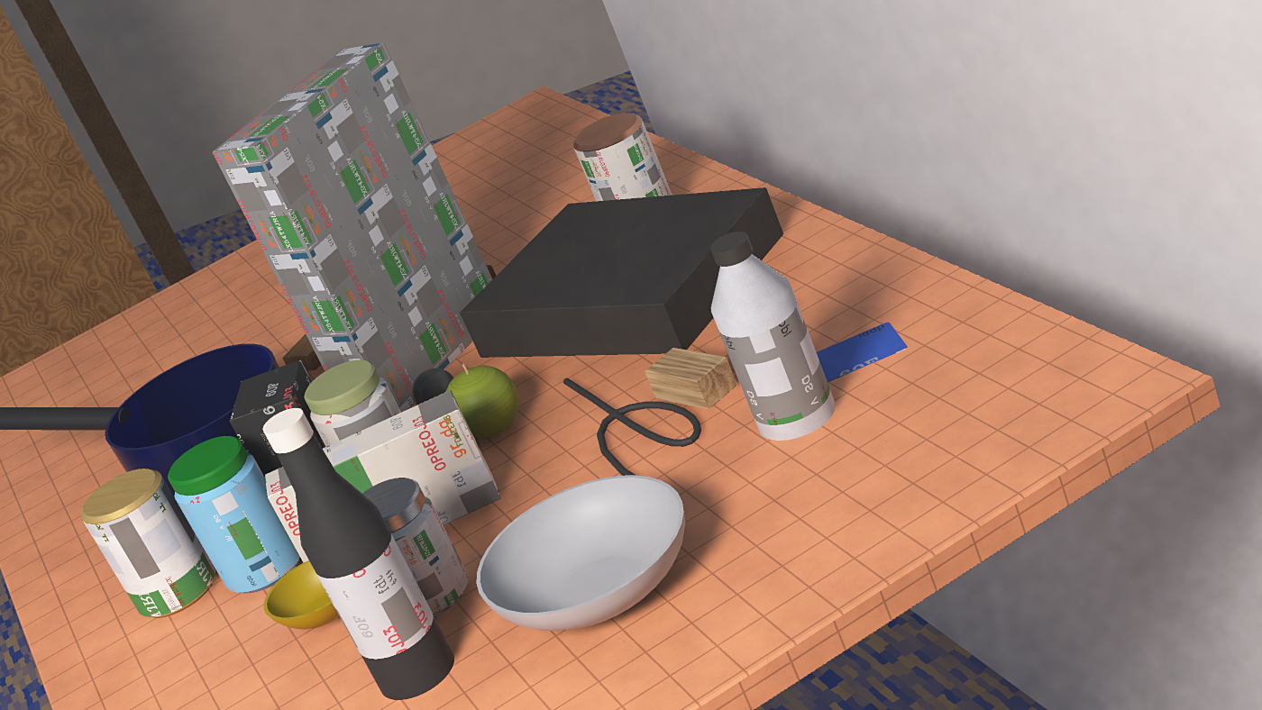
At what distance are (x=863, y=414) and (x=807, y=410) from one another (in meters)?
0.044

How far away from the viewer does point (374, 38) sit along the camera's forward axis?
495.8cm

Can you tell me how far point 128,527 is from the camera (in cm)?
161.7

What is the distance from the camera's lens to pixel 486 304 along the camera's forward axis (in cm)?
184.0

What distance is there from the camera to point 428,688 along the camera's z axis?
1424 millimetres

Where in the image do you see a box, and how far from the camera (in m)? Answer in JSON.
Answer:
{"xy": [359, 220], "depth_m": 1.788}

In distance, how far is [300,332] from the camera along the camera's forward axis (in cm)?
209.1

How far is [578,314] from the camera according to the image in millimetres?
1767

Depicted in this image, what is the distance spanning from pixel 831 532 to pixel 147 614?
2.029 feet

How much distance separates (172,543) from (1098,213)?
0.835 meters

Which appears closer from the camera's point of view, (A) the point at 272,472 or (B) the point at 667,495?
(B) the point at 667,495

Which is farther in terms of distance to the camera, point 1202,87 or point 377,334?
point 377,334

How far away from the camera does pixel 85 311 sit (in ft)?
11.311

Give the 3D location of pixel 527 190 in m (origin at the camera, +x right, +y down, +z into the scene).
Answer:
(-0.116, -0.185, 2.201)

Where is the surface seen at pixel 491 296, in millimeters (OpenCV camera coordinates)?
(-132, -55, 1852)

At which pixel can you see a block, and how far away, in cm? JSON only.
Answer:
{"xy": [690, 377], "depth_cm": 162.0}

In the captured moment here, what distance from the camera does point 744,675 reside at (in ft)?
4.282

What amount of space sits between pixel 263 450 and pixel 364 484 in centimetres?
12.0
